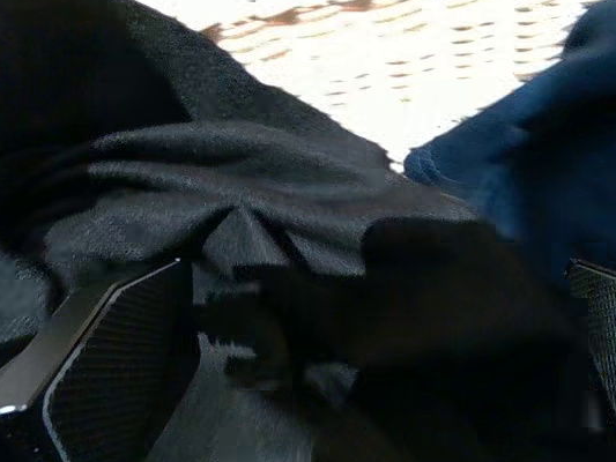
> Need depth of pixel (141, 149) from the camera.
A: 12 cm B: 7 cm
A: 12 cm
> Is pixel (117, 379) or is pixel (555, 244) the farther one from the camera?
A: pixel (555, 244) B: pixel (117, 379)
A: pixel (555, 244)
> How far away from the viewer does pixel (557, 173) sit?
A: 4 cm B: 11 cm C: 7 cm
B: 11 cm
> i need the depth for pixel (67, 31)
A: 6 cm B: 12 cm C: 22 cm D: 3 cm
B: 12 cm
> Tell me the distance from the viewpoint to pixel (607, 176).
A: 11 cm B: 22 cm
A: 11 cm
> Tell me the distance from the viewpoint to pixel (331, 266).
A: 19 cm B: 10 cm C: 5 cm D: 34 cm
B: 10 cm
